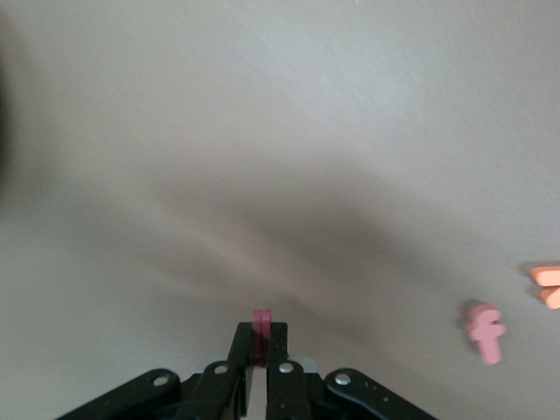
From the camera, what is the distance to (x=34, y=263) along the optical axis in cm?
22.1

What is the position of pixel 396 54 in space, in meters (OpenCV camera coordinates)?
(0.057, -0.079, 0.168)

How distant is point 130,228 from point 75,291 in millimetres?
62

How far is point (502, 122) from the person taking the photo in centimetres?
16.8

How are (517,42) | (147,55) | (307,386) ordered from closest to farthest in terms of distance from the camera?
(307,386), (517,42), (147,55)

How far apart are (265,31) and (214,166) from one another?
7.6 centimetres

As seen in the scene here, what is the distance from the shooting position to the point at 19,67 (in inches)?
7.63

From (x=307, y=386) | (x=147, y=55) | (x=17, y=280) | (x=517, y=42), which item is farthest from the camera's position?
(x=17, y=280)

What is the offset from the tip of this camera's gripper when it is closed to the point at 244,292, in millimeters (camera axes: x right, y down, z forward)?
(-13, -14, 41)

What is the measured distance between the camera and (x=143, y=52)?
0.602ft

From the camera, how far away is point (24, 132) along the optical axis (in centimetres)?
20.2

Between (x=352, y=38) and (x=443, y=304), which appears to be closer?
(x=352, y=38)

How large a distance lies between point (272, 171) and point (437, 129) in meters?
0.088

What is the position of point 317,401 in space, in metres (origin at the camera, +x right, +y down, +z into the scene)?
(0.011, 0.060, 0.108)

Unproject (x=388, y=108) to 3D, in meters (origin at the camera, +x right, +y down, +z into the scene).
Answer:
(0.055, -0.054, 0.174)

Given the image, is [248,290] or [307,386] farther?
[248,290]

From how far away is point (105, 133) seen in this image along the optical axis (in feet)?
0.642

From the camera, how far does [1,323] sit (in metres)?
0.234

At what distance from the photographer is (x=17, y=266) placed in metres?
0.223

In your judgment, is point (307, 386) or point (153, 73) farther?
point (153, 73)

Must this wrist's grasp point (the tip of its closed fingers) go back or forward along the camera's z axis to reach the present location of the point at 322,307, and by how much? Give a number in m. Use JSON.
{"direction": "forward", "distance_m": 0.037}

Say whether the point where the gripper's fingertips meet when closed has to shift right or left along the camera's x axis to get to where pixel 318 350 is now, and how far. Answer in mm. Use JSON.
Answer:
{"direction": "right", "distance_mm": 33}

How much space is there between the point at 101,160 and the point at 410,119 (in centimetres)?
17.6

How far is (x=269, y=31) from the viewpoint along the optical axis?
0.568 feet

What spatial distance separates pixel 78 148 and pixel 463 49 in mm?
216

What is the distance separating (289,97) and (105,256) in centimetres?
14.9

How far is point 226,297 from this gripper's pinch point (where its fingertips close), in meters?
0.051
